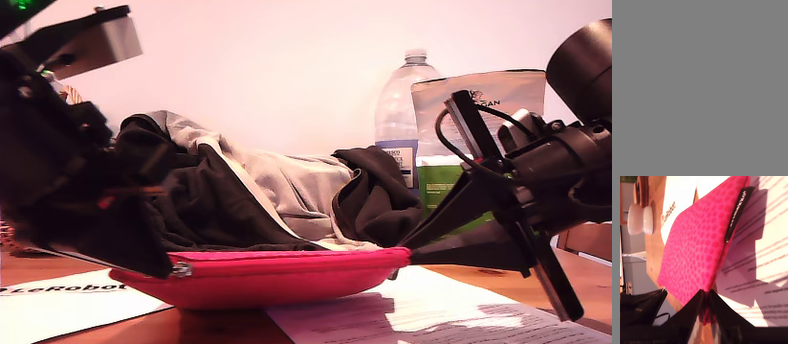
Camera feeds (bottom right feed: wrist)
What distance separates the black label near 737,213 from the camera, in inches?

~5.1 inches

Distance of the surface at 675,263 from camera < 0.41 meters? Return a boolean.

true

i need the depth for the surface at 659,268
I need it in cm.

~60.9 centimeters

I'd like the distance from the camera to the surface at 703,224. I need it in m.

~0.156 meters

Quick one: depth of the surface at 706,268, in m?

~0.137 meters

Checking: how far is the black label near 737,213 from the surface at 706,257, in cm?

~4.5 centimeters

